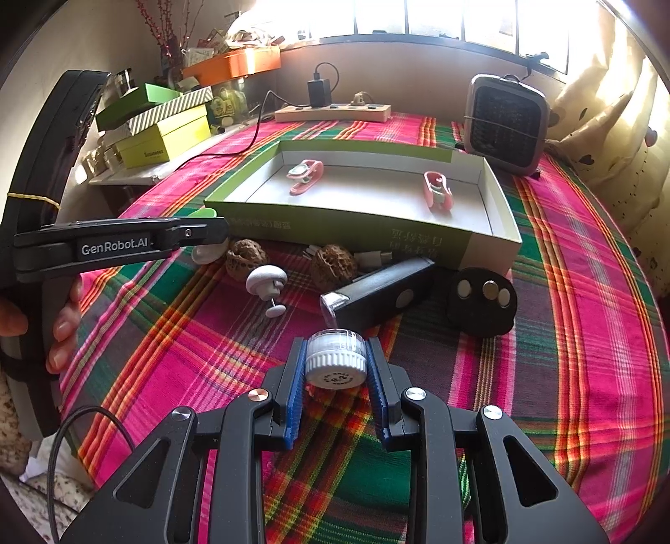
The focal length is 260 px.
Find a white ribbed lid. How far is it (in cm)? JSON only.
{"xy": [335, 362], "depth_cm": 10.0}
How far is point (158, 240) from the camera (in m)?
0.097
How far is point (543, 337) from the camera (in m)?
0.123
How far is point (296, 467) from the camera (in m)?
0.095
